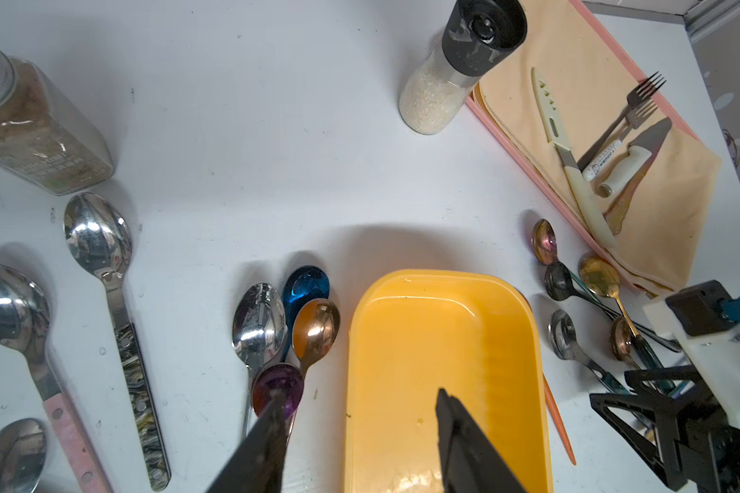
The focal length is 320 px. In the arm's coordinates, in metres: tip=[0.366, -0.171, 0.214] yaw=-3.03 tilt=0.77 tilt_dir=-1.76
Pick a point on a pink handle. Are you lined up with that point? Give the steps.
Pink handle: pixel (64, 419)
Going straight down, the gripper lands at: (301, 353)
Gap right in the image ≈ -0.162 m
Gap up in the image ≈ -0.038 m
Image right, in the arm's axes = (cos(yaw), sin(yaw)) = (cos(-3.03), sin(-3.03)) = (-0.994, -0.111)
Image up, in the arm's axes = (-sin(yaw), cos(yaw)) = (0.111, -0.994)
Move = gap right * image right + gap up * image up = -0.162 * (-0.994, -0.111) + (-0.038) * (0.111, -0.994) = (0.157, 0.056) m
Target = tip + move = (0.366, -0.171) + (0.157, 0.056) = (0.523, -0.115) m
Distance to move = sqrt(0.157^2 + 0.056^2) = 0.167 m
Lined up (within 0.02 m)? 0.167 >= 0.02, so no
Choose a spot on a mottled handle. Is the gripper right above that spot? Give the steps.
Mottled handle: pixel (128, 344)
Going straight down, the gripper lands at: (301, 353)
Gap right in the image ≈ -0.130 m
Gap up in the image ≈ 0.010 m
Image right, in the arm's axes = (cos(yaw), sin(yaw)) = (cos(-3.03), sin(-3.03)) = (-0.994, -0.111)
Image up, in the arm's axes = (-sin(yaw), cos(yaw)) = (0.111, -0.994)
Move = gap right * image right + gap up * image up = -0.130 * (-0.994, -0.111) + 0.010 * (0.111, -0.994) = (0.130, 0.004) m
Target = tip + move = (0.366, -0.171) + (0.130, 0.004) = (0.496, -0.167) m
Distance to move = sqrt(0.130^2 + 0.004^2) = 0.130 m
Lined up (within 0.02 m)? 0.130 >= 0.02, so no
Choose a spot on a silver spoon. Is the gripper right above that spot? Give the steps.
Silver spoon: pixel (99, 241)
Going straight down, the gripper lands at: (301, 353)
Gap right in the image ≈ -0.154 m
Gap up in the image ≈ 0.080 m
Image right, in the arm's axes = (cos(yaw), sin(yaw)) = (cos(-3.03), sin(-3.03)) = (-0.994, -0.111)
Image up, in the arm's axes = (-sin(yaw), cos(yaw)) = (0.111, -0.994)
Move = gap right * image right + gap up * image up = -0.154 * (-0.994, -0.111) + 0.080 * (0.111, -0.994) = (0.162, -0.062) m
Target = tip + move = (0.366, -0.171) + (0.162, -0.062) = (0.528, -0.233) m
Distance to move = sqrt(0.162^2 + (-0.062)^2) = 0.173 m
Lined up (within 0.02 m)? 0.173 >= 0.02, so no
